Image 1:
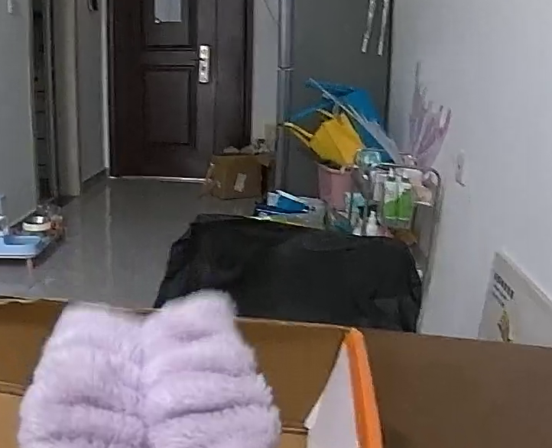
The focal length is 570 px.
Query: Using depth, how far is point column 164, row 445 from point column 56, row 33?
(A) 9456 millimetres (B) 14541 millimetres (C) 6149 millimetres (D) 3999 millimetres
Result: (D) 3999 millimetres
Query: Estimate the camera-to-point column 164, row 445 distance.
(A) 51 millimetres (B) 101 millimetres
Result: (B) 101 millimetres
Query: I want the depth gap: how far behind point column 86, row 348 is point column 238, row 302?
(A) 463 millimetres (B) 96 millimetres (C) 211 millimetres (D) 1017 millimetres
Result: (D) 1017 millimetres
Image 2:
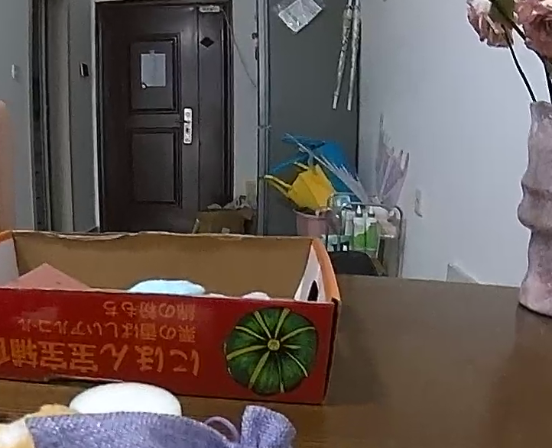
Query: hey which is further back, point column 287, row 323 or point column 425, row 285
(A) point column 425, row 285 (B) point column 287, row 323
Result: (A) point column 425, row 285
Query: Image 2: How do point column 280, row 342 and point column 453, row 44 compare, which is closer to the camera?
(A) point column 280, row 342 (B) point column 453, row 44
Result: (A) point column 280, row 342
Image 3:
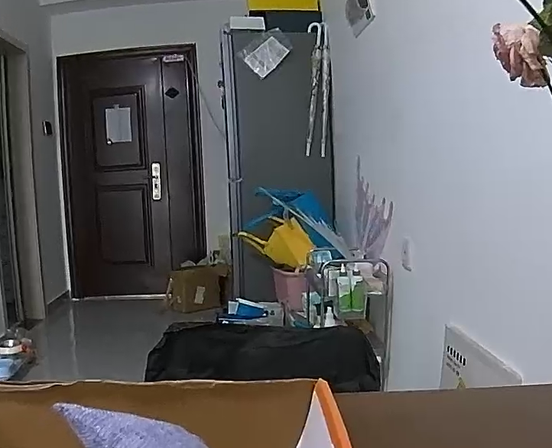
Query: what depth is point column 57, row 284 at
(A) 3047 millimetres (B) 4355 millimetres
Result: (B) 4355 millimetres
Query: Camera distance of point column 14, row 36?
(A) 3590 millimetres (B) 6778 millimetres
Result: (A) 3590 millimetres
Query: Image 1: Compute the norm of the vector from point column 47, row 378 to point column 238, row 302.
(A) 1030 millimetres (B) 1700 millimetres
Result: (A) 1030 millimetres
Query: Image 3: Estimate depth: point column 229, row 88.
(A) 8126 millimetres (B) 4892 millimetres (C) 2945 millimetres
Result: (C) 2945 millimetres
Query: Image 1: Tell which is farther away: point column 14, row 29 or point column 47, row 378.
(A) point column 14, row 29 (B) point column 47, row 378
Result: (A) point column 14, row 29
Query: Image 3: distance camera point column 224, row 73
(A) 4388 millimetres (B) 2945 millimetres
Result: (B) 2945 millimetres
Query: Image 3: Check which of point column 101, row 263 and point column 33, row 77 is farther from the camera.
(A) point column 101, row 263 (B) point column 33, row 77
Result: (A) point column 101, row 263
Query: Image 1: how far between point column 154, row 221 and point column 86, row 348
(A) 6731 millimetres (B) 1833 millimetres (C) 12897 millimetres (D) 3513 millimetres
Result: (D) 3513 millimetres
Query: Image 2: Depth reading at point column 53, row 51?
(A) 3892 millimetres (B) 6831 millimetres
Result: (A) 3892 millimetres
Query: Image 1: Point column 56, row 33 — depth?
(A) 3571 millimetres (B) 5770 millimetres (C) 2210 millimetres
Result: (A) 3571 millimetres
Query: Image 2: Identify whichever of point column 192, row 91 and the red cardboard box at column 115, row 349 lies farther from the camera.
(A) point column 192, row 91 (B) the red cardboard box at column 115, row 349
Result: (A) point column 192, row 91
